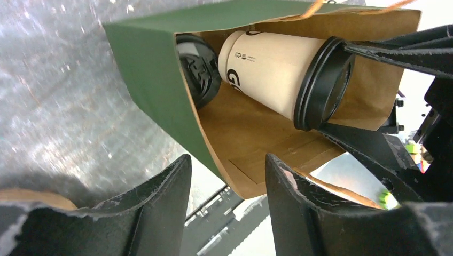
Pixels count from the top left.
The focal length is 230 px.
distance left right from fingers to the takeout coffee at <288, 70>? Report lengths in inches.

About 2.1 in right, I think.

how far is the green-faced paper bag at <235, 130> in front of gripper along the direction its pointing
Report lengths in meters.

Around 0.090 m to go.

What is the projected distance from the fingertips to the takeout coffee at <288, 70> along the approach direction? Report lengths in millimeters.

Approximately 81 mm.

